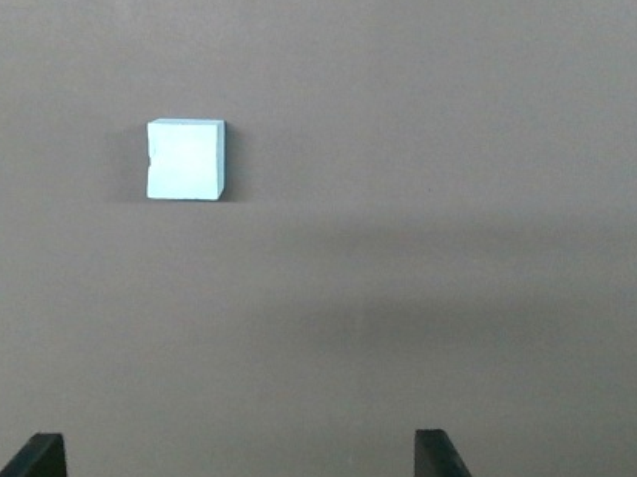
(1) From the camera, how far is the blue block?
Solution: 485mm
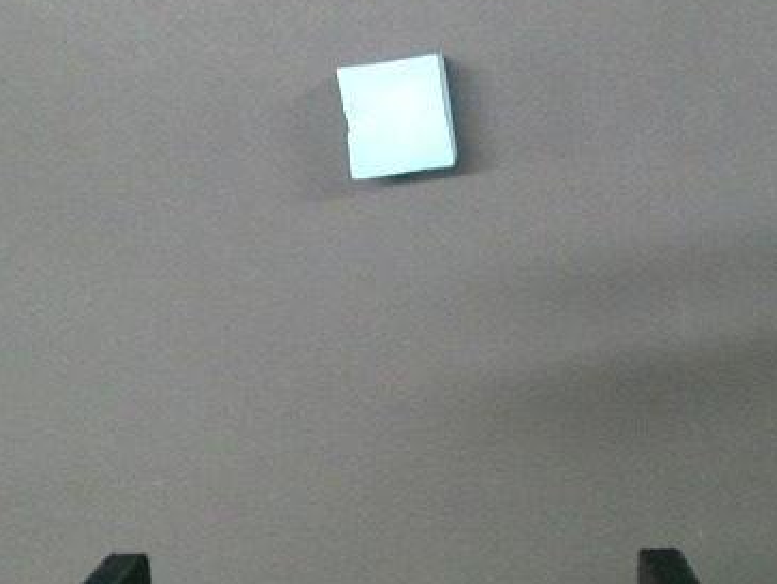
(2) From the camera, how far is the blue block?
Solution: 459mm
